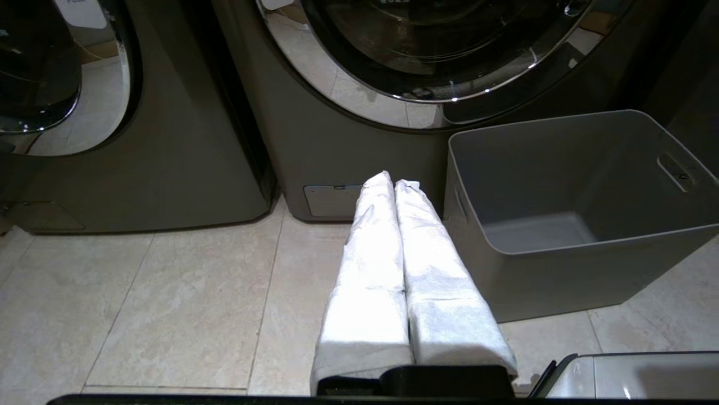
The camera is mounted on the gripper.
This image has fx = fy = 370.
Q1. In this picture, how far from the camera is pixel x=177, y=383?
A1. about 729 millimetres

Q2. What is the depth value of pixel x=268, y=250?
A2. about 911 millimetres

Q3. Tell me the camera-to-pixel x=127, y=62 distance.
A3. about 572 millimetres

